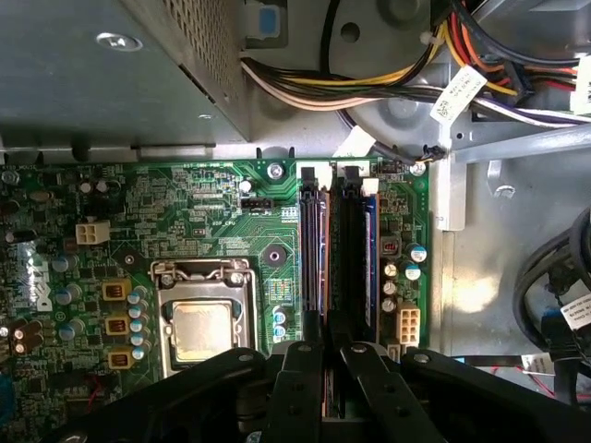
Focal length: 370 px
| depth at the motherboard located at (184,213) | 18.5 centimetres |
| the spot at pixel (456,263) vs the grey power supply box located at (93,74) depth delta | 13.9 centimetres |
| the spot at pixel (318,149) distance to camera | 19.1 centimetres |
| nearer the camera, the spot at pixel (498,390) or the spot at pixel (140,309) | the spot at pixel (498,390) |
